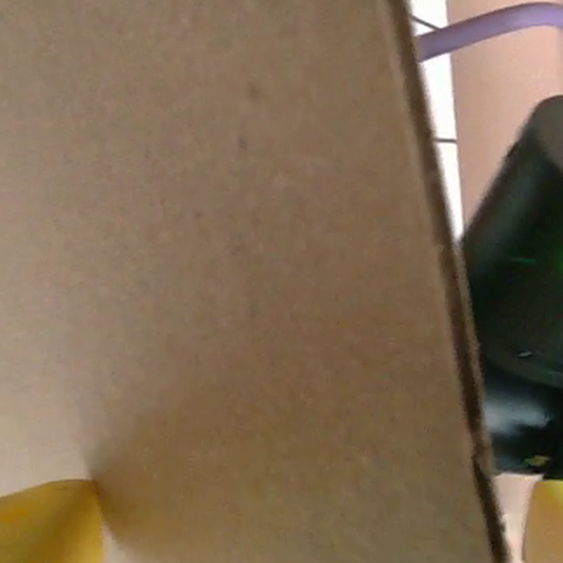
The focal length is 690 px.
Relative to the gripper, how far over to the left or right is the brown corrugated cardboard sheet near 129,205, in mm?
Left: 20mm
